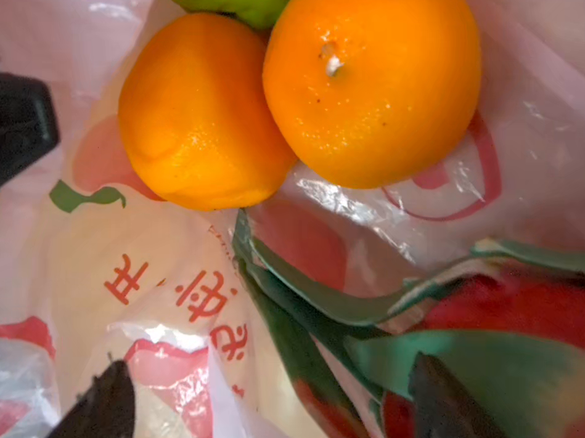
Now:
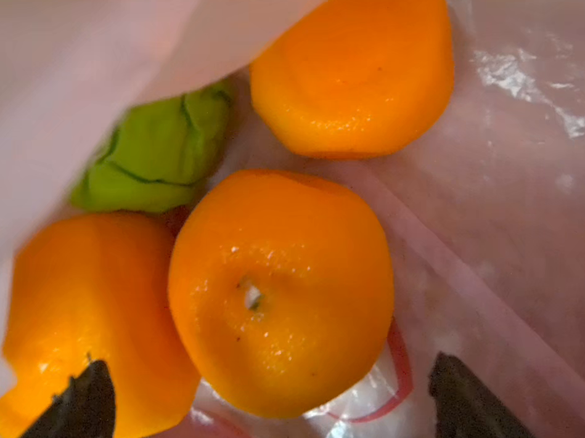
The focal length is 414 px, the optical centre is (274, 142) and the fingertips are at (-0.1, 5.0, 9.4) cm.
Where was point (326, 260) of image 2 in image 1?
[405, 26]
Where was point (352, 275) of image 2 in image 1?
[432, 41]
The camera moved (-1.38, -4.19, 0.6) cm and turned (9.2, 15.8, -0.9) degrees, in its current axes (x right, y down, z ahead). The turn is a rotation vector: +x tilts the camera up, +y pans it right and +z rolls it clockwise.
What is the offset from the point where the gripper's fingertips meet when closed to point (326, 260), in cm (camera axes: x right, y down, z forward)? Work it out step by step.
In image 1: (405, 26)
Lens distortion: small, but non-square pixels can throw off triangulation
Depth ~ 11.9 cm
Right of the camera ~ 1.5 cm
Down from the camera ~ 3.2 cm
Offset = (right, down, depth) - fingertips = (1.5, 3.2, 11.9) - (-0.1, 5.0, 9.4) = (1.6, -1.8, 2.5) cm
Would the fingertips close on that exact spot? no
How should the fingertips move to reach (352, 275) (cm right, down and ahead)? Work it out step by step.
In image 1: (432, 41)
Lens distortion: small, but non-square pixels can throw off triangulation
Depth ~ 12.0 cm
Right of the camera ~ 2.2 cm
Down from the camera ~ 3.6 cm
Offset = (right, down, depth) - fingertips = (2.2, 3.6, 12.0) - (-0.1, 5.0, 9.4) = (2.3, -1.4, 2.6) cm
Would the fingertips close on that exact spot? no
